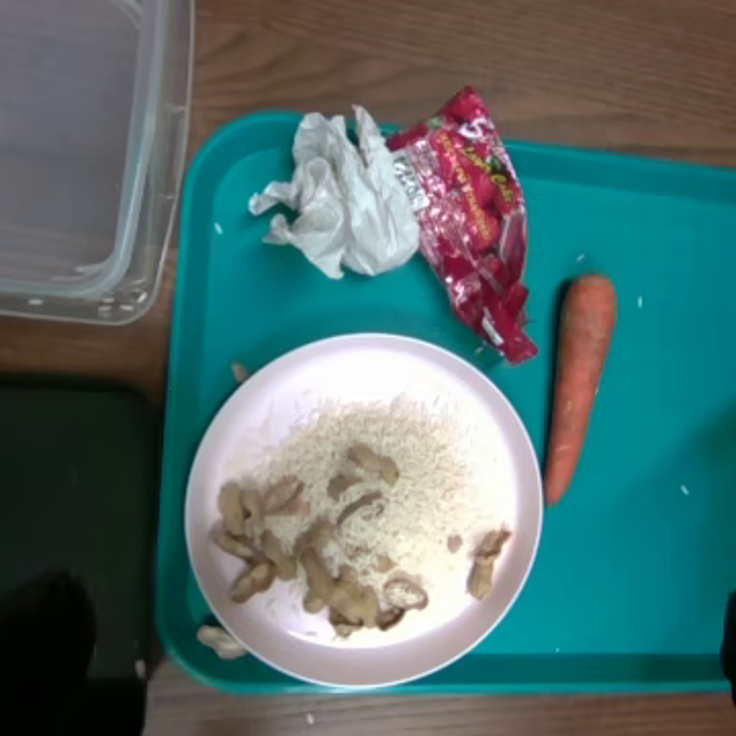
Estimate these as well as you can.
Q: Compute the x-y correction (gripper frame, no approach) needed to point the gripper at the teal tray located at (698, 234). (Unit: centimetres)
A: right 17.1 / down 2.9
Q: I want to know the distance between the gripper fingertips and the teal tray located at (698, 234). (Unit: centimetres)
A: 36.5
